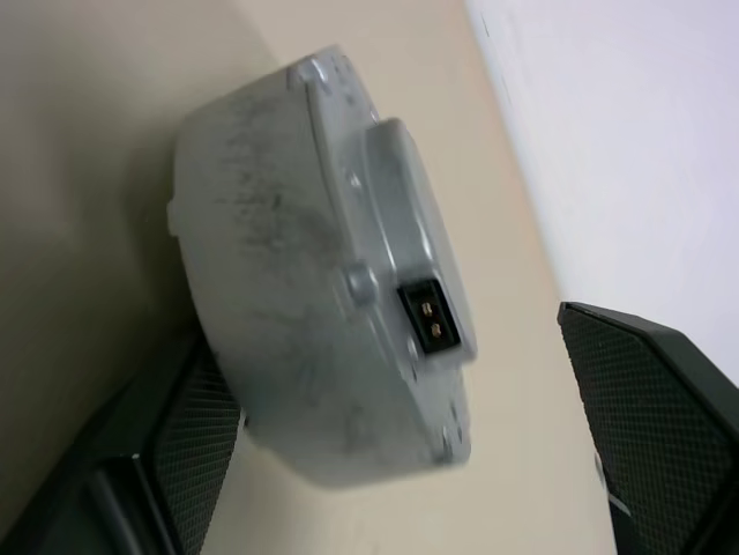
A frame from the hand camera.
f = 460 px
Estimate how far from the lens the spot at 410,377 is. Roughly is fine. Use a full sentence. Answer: The camera is separated from the spot at 410,377 by 7cm.
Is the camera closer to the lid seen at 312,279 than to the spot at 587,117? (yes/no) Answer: Yes.
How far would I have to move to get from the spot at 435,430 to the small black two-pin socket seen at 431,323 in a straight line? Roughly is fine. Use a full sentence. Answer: Between the spot at 435,430 and the small black two-pin socket seen at 431,323, the distance is 2cm.
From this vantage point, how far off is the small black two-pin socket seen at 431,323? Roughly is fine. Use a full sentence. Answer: Along the camera's viewing axis, the small black two-pin socket seen at 431,323 is 8cm out.
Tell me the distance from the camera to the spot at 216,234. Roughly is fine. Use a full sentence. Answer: Relative to the camera, the spot at 216,234 sits at a depth of 7cm.
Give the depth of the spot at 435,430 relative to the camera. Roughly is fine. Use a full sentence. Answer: The camera sees the spot at 435,430 at a depth of 8cm.
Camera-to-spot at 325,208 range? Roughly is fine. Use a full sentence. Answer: From the lens, the spot at 325,208 is about 7cm away.
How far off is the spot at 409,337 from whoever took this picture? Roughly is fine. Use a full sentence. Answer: The range from the camera to the spot at 409,337 is 8cm.
